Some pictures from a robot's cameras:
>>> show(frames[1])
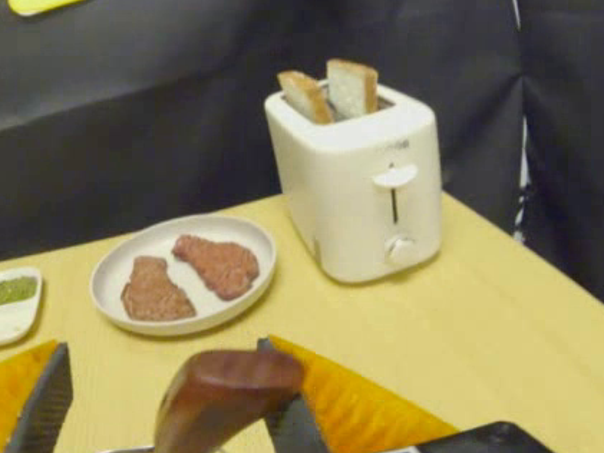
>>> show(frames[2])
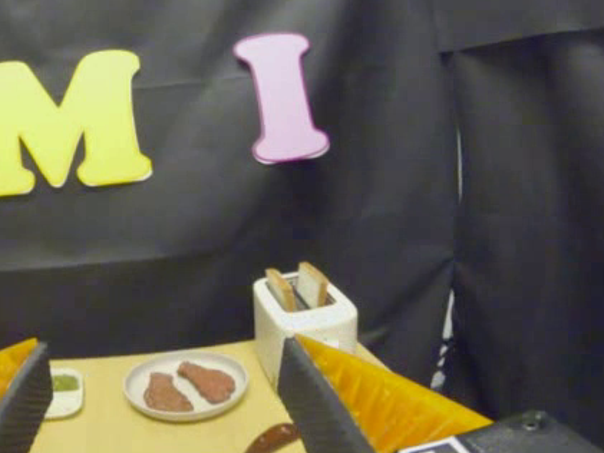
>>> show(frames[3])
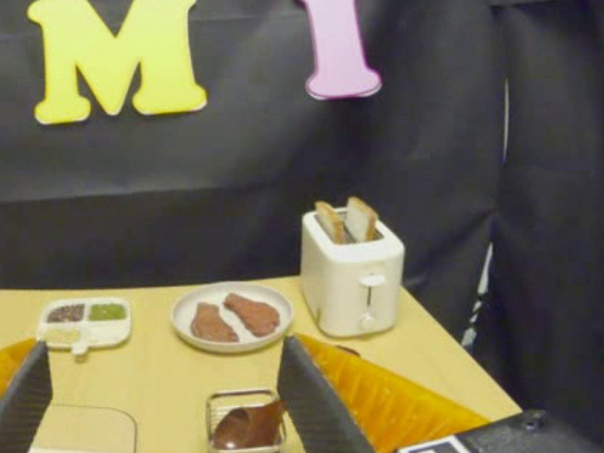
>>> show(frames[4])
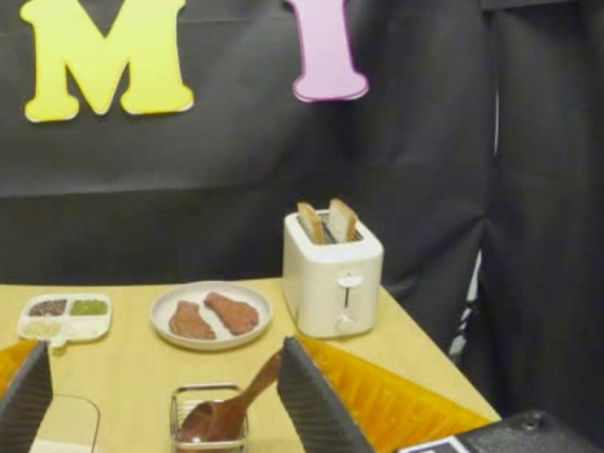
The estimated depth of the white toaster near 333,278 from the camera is 66 cm.
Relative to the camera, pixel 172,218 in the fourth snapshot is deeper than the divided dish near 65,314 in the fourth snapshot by 23 cm.
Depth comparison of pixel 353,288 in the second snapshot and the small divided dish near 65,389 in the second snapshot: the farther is pixel 353,288 in the second snapshot.
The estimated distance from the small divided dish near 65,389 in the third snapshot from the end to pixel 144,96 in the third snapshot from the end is 65 cm.
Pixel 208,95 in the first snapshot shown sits 64 cm from the camera.
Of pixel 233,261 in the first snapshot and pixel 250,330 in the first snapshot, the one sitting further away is pixel 233,261 in the first snapshot.
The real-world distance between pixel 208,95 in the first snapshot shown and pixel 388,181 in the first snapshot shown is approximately 38 cm.
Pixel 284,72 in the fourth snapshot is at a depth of 92 cm.
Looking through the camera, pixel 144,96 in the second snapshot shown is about 85 cm away.
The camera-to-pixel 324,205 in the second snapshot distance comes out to 103 cm.
